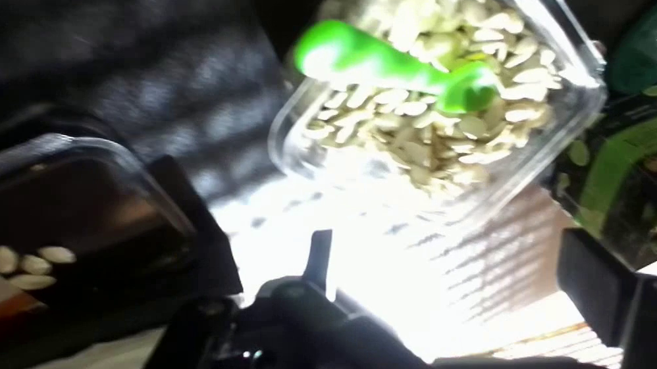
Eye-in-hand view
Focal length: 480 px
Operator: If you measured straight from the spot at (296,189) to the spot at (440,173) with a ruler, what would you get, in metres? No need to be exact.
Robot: approx. 0.10 metres
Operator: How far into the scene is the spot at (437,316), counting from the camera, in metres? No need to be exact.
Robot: approx. 0.59 metres
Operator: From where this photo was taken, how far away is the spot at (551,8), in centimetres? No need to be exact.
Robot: approx. 23 centimetres
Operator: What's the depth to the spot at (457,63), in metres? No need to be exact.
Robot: approx. 0.25 metres
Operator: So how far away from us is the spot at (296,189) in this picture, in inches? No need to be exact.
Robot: approx. 14 inches
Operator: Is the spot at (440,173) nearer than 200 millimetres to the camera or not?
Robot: no
